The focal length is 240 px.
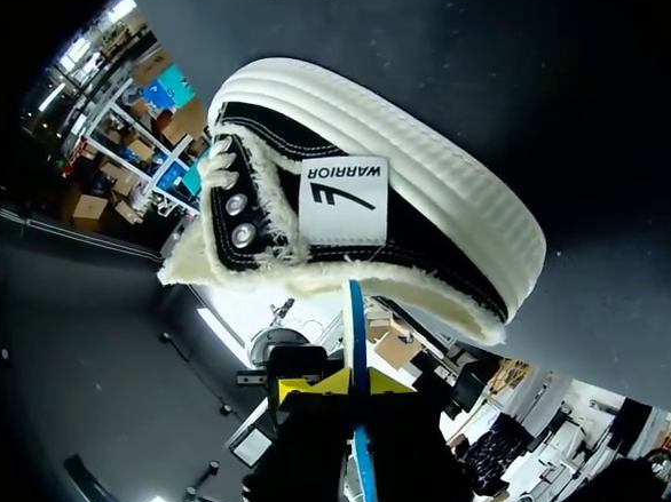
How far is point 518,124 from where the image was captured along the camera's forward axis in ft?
0.173

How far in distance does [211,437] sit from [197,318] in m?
1.801

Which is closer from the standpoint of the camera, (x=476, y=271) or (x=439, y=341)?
(x=476, y=271)

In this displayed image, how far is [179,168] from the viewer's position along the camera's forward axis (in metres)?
2.332

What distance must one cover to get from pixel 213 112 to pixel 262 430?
7.019 ft

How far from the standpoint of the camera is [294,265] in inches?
3.43

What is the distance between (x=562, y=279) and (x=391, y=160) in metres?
0.102

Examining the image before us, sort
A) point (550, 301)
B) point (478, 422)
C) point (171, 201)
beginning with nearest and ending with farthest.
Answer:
point (550, 301) → point (478, 422) → point (171, 201)

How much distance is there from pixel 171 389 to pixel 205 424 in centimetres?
70.7

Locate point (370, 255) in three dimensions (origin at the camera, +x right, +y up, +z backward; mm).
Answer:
(12, -2, -86)

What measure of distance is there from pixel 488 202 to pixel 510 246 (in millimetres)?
19

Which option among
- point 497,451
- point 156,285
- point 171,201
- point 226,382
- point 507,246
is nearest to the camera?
point 507,246

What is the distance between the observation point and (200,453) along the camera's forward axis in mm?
2011

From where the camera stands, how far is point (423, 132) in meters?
0.089

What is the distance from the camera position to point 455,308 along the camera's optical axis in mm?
117

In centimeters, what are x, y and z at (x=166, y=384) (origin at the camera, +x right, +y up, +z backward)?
(-242.4, -175.3, -234.9)

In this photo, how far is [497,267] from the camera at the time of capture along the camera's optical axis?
0.076 meters

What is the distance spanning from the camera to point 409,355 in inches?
66.00

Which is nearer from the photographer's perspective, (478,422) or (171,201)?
(478,422)

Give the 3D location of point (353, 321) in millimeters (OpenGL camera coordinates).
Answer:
(7, -29, -97)

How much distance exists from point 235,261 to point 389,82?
0.098 m

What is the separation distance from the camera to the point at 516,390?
114.3 centimetres

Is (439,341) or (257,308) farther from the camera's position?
(257,308)
